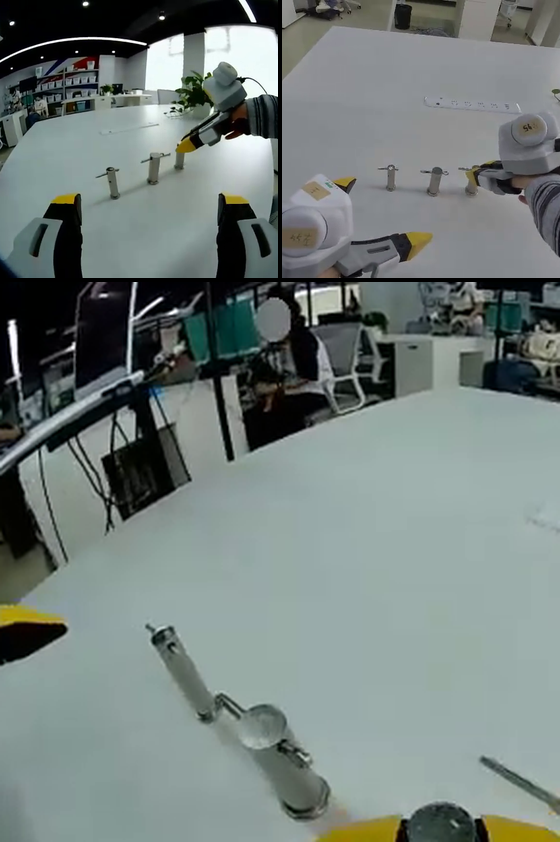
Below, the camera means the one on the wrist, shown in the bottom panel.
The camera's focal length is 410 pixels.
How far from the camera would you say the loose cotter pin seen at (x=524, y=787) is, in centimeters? about 14.1 centimeters
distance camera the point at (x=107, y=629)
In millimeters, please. about 339 millimeters
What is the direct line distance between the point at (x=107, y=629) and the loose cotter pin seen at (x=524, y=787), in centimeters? about 33.3 centimeters
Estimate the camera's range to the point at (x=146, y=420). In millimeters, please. about 760 millimeters
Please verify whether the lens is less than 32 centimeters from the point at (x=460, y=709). yes
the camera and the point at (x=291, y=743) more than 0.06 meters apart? yes
